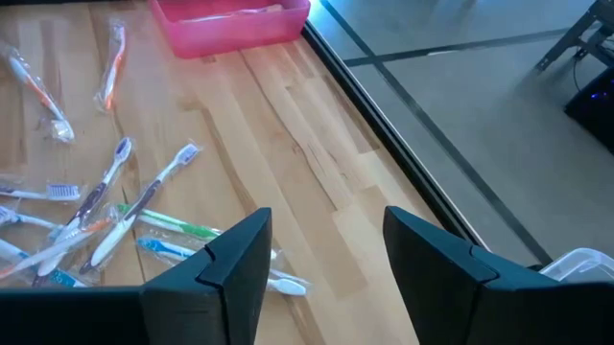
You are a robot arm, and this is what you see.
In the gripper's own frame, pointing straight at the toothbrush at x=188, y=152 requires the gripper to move down.
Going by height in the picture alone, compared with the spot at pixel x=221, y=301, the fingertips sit higher.
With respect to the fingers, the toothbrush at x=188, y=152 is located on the left.
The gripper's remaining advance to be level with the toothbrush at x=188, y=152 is 0.29m.
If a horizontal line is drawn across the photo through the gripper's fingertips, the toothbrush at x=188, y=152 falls above it.
